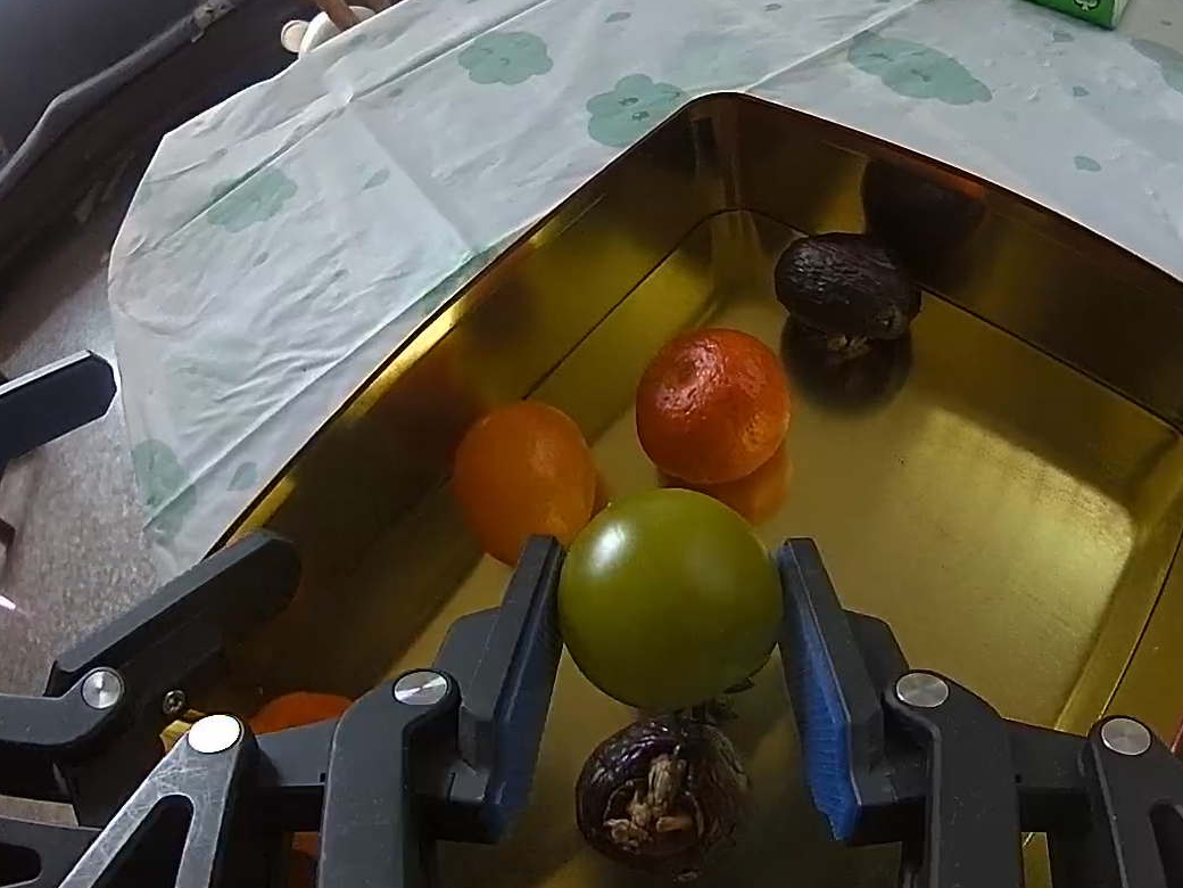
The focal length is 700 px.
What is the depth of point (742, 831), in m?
0.119
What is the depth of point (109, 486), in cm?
104.3
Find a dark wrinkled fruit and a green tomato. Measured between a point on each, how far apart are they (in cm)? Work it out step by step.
Dark wrinkled fruit: at (660, 797), depth ~ 11.7 cm
Green tomato: at (672, 601), depth ~ 9.8 cm
Difference across the image ~ 4.8 cm
Depth difference = 11.7 - 9.8 = 1.9 cm
Distance = sqrt(difference across the image**2 + depth difference**2) = sqrt(4.8**2 + 1.9**2) = 5.2 cm
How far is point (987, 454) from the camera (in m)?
0.169
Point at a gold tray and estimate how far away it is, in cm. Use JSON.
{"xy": [1045, 515], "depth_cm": 15.7}
